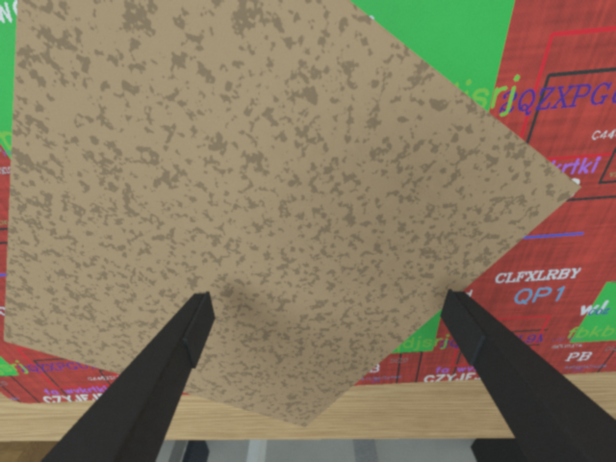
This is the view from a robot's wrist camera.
Measure how far the box near column 248, row 191 and pixel column 461, row 432 are from each other. Report lengths in millimeters.

358 millimeters

Which of the two, pixel column 213, row 289 or the box near column 248, row 191, is further from the camera?

pixel column 213, row 289

How far off is pixel column 461, row 432 from whoever took this picture? Report lengths in millimeters.

294 millimeters

camera to pixel column 591, row 375 distance pls
Report lengths in millimeters.

243 millimeters

Pixel column 308, row 211 is how far from pixel column 444, row 113? Report lengths in millimeters.

63 millimeters

